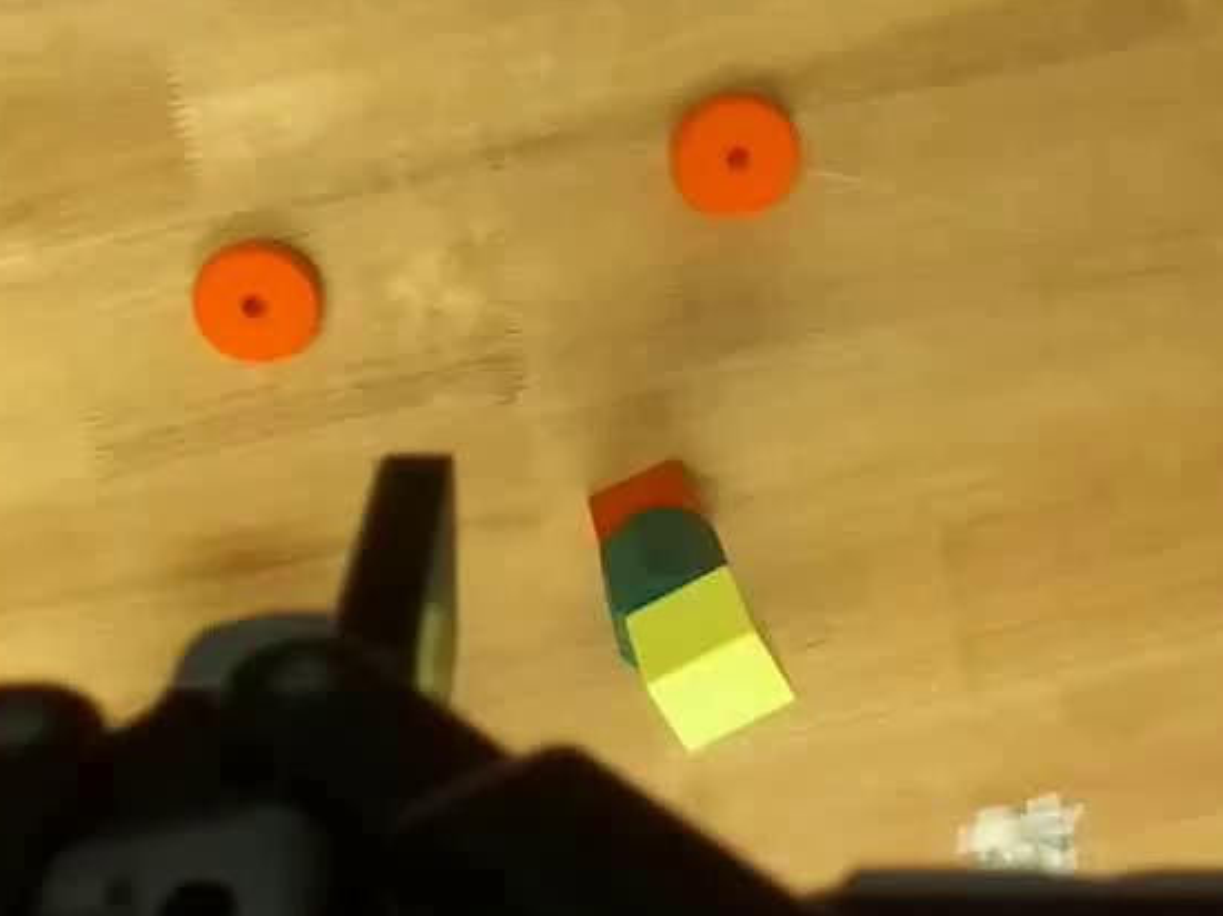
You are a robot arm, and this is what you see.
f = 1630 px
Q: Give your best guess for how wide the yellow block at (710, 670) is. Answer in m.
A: about 0.033 meters
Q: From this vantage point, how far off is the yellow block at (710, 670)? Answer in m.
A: about 0.446 meters
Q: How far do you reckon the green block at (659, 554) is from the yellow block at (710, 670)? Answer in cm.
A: about 4.7 centimeters
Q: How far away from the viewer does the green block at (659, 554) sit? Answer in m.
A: about 0.482 meters
